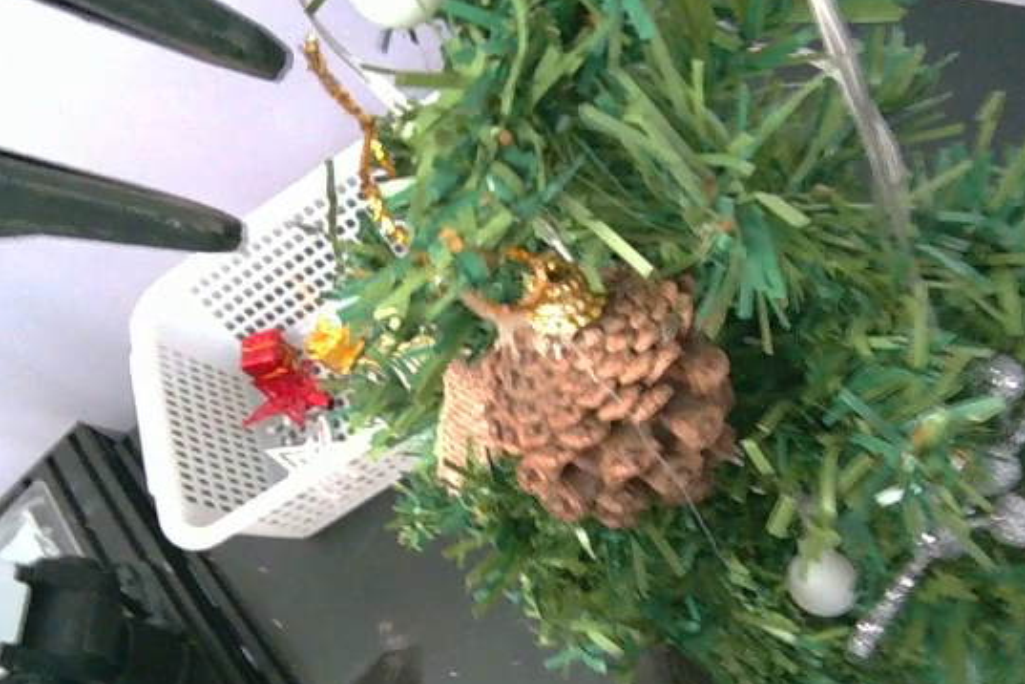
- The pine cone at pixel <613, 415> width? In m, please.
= 0.038
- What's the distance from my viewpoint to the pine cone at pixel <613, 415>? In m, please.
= 0.110
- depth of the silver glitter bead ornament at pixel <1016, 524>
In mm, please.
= 129
